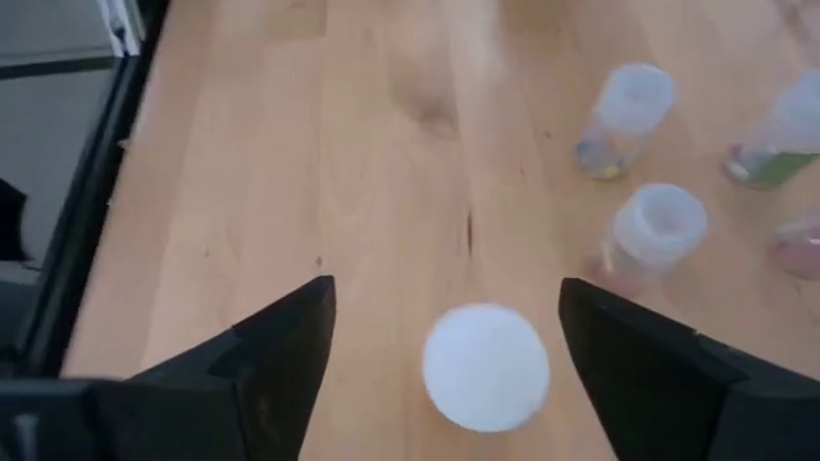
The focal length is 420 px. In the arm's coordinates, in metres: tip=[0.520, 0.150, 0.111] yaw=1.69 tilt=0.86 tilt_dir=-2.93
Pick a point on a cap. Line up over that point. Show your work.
Cap: pixel (486, 365)
Going straight down, the gripper lands at: (451, 342)
Error right in the image ≈ 0.012 m
Error up in the image ≈ -0.008 m
Image right, in the arm's axes = (cos(yaw), sin(yaw)) = (cos(1.69), sin(1.69)) = (-0.119, 0.993)
Image up, in the arm's axes = (-sin(yaw), cos(yaw)) = (-0.993, -0.119)
Move = error right × image right + error up × image up = 0.012 × (-0.119, 0.993) + (-0.008) × (-0.993, -0.119) = (0.007, 0.013) m
Goal = tip + move = (0.520, 0.150) + (0.007, 0.013) = (0.527, 0.163) m
Length of the move = √(0.007² + 0.013²) = 0.015 m
Already lined up (within 0.02 m)? 0.015 < 0.02, so yes
